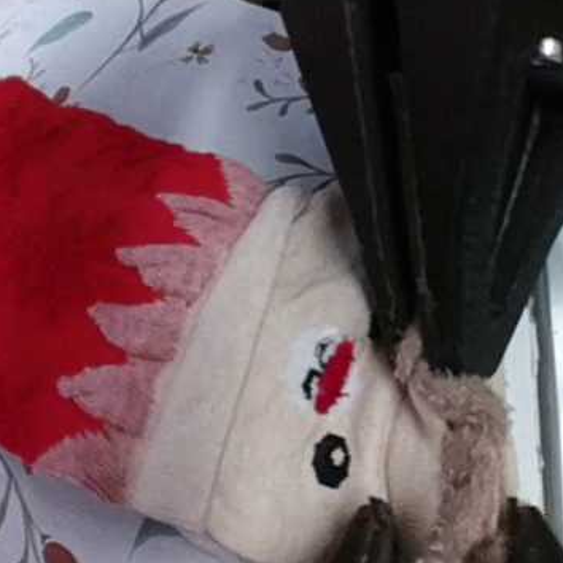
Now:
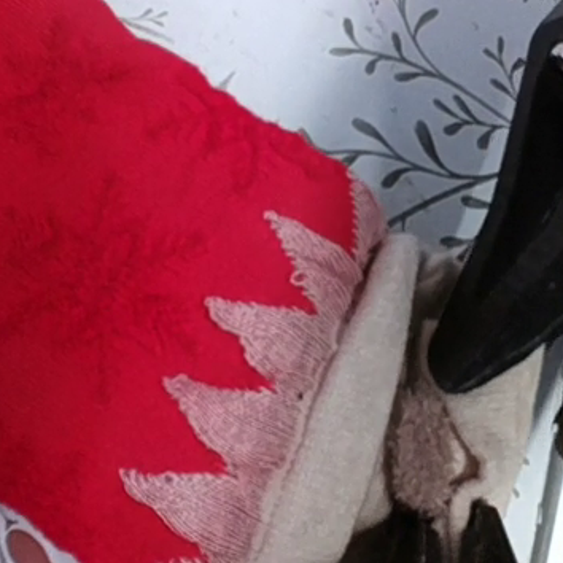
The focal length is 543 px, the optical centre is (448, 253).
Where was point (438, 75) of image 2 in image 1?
hidden
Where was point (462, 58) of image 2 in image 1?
hidden
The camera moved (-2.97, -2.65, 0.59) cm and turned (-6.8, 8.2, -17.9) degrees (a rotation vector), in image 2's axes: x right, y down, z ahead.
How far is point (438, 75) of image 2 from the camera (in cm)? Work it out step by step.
Same point in image 1: hidden, so can't triangulate
Depth ≈ 13.4 cm
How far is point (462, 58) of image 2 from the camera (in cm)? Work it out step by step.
Same point in image 1: hidden, so can't triangulate
Depth ≈ 14.0 cm
